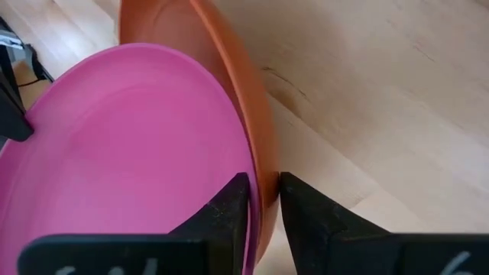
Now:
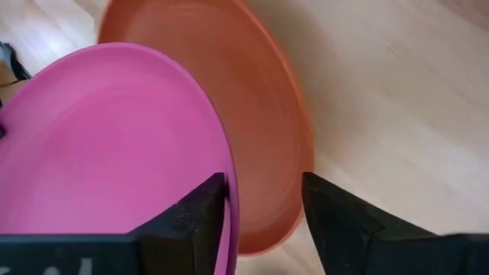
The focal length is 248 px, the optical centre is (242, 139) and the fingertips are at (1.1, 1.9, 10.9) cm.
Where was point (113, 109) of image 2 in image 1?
[136, 109]
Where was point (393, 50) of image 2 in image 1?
[419, 48]
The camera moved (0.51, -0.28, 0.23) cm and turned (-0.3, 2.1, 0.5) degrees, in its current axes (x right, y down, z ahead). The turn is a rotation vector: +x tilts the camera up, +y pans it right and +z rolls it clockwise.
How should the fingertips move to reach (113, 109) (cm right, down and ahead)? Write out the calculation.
Same point in image 1: (136, 109)
Lens distortion: small
Without the rotation = (136, 109) rotated by (0.3, -2.1, -0.5) degrees = (125, 108)
Disparity in x = 125 - 113 = 12 px
Pixels from centre = 125 - 242 = -117 px
Depth = (focal length * move right - pixels from centre * move ahead) / disparity = (248 * 0.51 - (-117) * 0.23) / 12 = (126.48 - (-26.91)) / 12 = 153.39 / 12 = 12.8 cm
Right of the camera = (x - centre x) * depth / focal length = (113 - 242) * 12.8 / 248 = -6.7 cm
Down from the camera = (y - centre y) * depth / focal length = (109 - 139) * 12.8 / 248 = -1.5 cm
From the fingertips = (right, down, depth) - fingertips = (-6.7, -1.5, 12.8) - (1.1, 1.9, 10.9) = (-7.8, -3.4, 1.9) cm
Between the fingers? no
